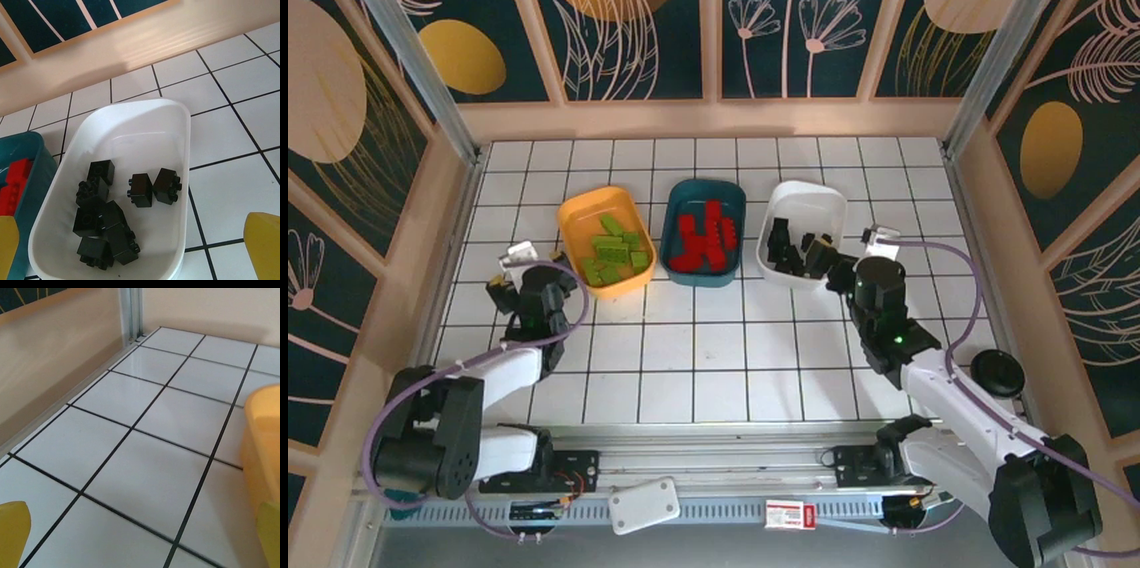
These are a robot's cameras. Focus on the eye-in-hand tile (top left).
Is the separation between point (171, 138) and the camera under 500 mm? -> yep
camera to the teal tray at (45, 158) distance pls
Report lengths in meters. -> Looks like 0.335 m.
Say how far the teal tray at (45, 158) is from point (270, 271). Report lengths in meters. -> Estimated: 0.316 m.
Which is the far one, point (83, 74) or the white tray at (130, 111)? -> The farther one is point (83, 74).
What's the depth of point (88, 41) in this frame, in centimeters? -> Close to 47.9 cm.
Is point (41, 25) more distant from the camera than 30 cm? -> yep
